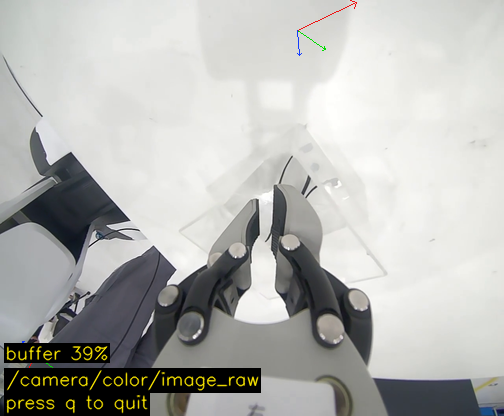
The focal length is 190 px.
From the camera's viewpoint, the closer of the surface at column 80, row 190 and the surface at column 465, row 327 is the surface at column 465, row 327.
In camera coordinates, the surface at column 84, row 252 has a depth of 53.9 cm.
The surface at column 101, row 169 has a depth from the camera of 16.1 cm.
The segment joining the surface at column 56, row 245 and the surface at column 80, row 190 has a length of 38.4 cm.
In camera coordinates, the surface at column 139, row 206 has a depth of 18.1 cm.
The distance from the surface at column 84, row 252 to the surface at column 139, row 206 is 57.1 cm.
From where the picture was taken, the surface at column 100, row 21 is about 9.2 cm away.
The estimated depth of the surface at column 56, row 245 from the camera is 36.6 cm.
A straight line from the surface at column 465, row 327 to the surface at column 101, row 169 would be 41.6 cm long.
